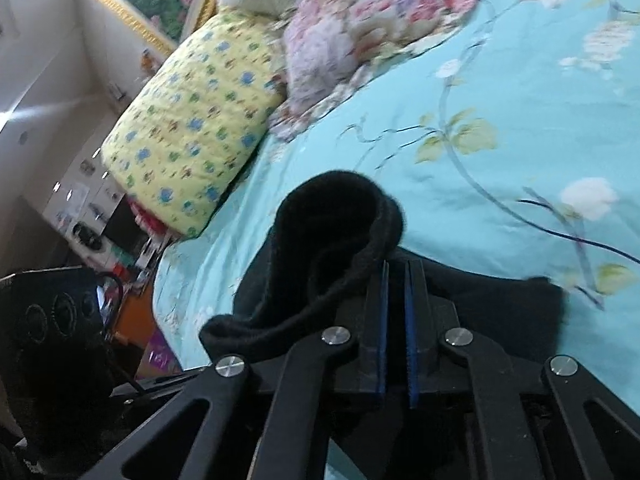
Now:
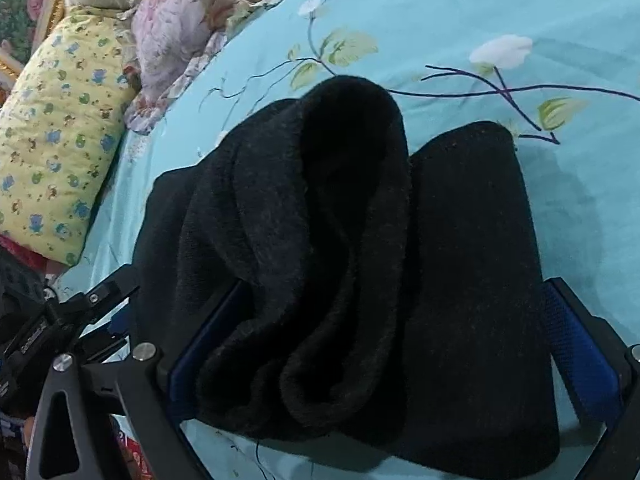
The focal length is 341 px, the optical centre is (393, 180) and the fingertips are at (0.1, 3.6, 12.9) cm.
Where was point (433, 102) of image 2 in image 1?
[521, 226]
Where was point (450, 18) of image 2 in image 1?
[564, 133]
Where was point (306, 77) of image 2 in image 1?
[430, 152]
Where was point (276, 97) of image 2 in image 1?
[403, 163]
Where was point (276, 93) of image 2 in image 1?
[404, 157]
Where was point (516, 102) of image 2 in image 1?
[584, 253]
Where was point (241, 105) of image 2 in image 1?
[373, 155]
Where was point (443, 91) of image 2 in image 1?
[531, 219]
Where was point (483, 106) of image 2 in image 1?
[558, 247]
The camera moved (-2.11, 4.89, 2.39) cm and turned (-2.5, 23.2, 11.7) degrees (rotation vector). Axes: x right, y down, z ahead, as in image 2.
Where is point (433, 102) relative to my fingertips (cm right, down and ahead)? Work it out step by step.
In image 1: (521, 226)
Lens distortion: small
With the camera's turn undone = (521, 226) rotated by (2.5, -23.2, -11.7) degrees = (383, 197)
Disparity in y = 197 − 102 = 95 px
Pixels from centre = 197 − 180 = 17 px
Depth = (focal length × move down − pixels from centre × move ahead) ÷ disparity = (341 × 4.89 − 17 × 2.39) ÷ 95 = (1667.49 − 40.63) ÷ 95 = 1626.86 ÷ 95 = 17.1 cm
Right of the camera = (x − centre x) × depth ÷ focal length = (433 − 393) × 17.1 ÷ 341 = 2.0 cm
Down from the camera = (y − centre y) × depth ÷ focal length = (102 − 180) × 17.1 ÷ 341 = -3.9 cm
Offset = (right, down, depth) − fingertips = (2.0, -3.9, 17.1) − (0.1, 3.6, 12.9) = (1.9, -7.5, 4.2) cm
Between the fingers? no
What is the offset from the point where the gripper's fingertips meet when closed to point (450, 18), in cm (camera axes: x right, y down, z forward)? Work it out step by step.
In image 1: (564, 133)
Lens distortion: too large to triangulate
Estimated depth ≈ 18.7 cm
Right of the camera ≈ 3.5 cm
Down from the camera ≈ -9.8 cm
Offset = (right, down, depth) − fingertips = (3.5, -9.8, 18.7) − (0.1, 3.6, 12.9) = (3.4, -13.4, 5.8) cm
Between the fingers? no
